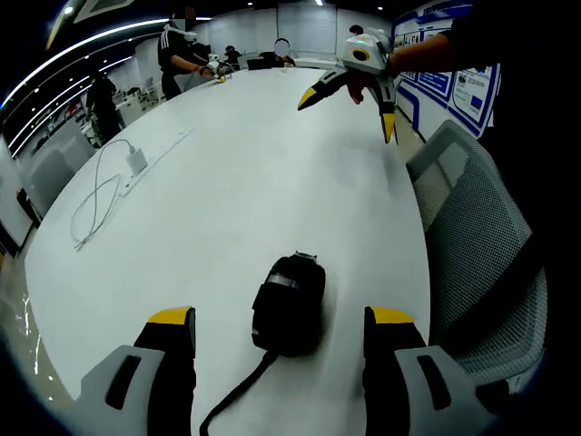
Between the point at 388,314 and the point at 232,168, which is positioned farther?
the point at 232,168

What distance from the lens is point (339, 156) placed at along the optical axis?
14.56 inches

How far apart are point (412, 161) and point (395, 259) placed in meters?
0.255

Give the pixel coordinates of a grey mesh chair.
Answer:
(477,236)

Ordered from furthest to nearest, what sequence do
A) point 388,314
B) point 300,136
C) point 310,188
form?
point 300,136 > point 310,188 > point 388,314

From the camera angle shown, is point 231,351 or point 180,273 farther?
point 180,273

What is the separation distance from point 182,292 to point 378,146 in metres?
0.488

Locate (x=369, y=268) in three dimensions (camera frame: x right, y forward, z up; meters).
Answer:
(0.106, 0.223, -0.060)

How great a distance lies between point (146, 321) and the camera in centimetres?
17.2

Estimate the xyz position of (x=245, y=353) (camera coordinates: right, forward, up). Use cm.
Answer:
(-4.1, 16.1, -13.7)

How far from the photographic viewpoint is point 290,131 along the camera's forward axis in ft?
1.458

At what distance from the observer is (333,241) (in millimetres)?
249

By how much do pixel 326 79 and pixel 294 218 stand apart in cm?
24.8

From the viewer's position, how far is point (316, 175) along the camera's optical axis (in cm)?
33.1

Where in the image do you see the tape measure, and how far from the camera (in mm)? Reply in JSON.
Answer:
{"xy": [290, 301], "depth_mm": 118}

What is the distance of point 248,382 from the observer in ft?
0.437

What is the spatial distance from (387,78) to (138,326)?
0.515 meters

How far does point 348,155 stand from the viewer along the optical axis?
14.74 inches

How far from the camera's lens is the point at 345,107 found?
58.1 cm
